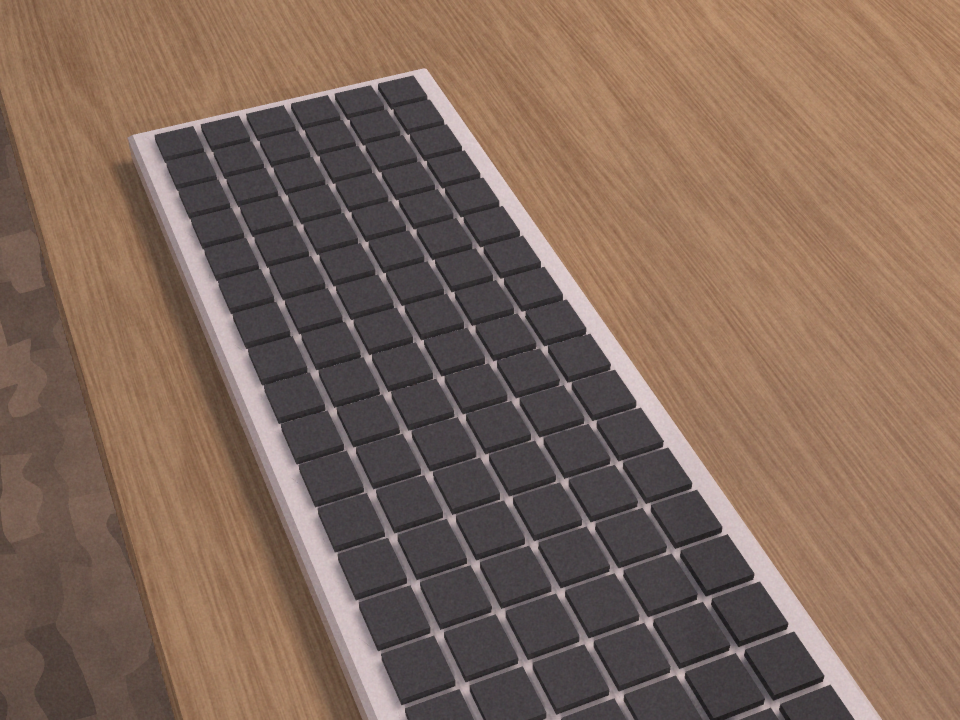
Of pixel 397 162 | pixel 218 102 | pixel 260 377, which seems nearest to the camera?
pixel 260 377

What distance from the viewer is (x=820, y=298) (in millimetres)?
539

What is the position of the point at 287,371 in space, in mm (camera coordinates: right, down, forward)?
(-64, 4, 487)

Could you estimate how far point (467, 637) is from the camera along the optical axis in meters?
0.411

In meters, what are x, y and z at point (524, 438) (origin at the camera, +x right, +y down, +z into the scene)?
(0.014, 0.025, 0.467)

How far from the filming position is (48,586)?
1512 mm

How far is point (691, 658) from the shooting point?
0.407 m

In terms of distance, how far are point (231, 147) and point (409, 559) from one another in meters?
0.218

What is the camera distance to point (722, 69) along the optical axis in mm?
647

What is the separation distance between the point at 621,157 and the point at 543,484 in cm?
19.4

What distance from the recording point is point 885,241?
56.3cm

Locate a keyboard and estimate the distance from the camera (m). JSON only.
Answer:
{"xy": [465, 432], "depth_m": 0.467}

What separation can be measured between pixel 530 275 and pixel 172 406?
134mm

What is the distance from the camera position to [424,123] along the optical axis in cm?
58.8

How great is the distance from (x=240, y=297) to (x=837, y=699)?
0.802 ft

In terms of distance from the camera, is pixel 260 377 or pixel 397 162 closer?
pixel 260 377

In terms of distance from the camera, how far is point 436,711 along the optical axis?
394 mm

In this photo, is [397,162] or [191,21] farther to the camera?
[191,21]
